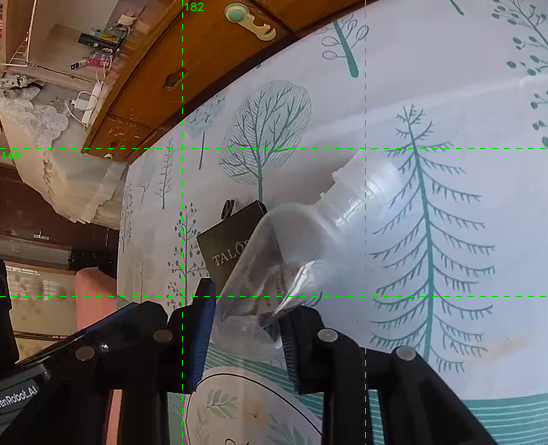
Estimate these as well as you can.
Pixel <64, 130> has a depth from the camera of seven hundred seventy-four millimetres.
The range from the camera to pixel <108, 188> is nine hundred sixty-nine millimetres.
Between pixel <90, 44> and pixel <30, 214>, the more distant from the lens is pixel <30, 214>.
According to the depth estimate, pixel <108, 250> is two thousand seven hundred one millimetres from the camera.
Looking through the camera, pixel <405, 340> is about one hundred six millimetres away.
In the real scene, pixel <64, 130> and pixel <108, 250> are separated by two thousand three hundred forty-four millimetres, point to point.
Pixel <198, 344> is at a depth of seventy-eight millimetres.
